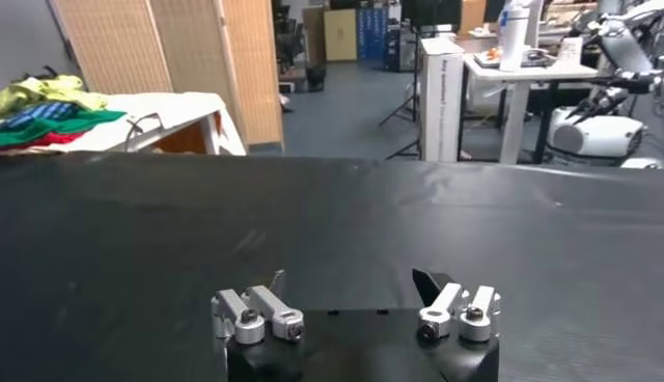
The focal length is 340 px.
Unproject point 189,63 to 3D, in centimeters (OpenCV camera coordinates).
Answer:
(-96.8, -88.8, 226.6)

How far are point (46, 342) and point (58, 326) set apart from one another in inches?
0.66

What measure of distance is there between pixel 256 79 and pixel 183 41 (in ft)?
1.842

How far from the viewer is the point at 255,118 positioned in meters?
2.736

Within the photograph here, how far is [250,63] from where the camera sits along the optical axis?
249.0 cm

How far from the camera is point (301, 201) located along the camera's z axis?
1.580 feet

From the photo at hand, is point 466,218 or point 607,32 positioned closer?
point 466,218

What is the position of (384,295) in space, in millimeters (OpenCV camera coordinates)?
(46, 90, 315)

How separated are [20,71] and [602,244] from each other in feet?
13.551

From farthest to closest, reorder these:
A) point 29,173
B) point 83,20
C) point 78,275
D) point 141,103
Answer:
1. point 83,20
2. point 141,103
3. point 29,173
4. point 78,275

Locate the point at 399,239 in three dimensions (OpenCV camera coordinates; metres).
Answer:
(0.074, 0.048, 0.387)

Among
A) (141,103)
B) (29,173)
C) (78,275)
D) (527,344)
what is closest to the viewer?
(527,344)

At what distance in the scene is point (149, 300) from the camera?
0.331m

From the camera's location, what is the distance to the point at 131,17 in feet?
6.759

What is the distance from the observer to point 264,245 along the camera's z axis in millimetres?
398

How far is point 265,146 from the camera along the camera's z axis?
9.556 feet

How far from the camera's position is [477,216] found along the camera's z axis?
41.6 centimetres

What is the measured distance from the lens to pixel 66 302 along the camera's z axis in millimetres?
338

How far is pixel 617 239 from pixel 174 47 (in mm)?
2531

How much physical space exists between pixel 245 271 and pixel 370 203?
18.8 cm

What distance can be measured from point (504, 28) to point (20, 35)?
3.823 m

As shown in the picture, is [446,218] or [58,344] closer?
[58,344]

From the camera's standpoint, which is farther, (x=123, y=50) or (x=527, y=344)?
(x=123, y=50)
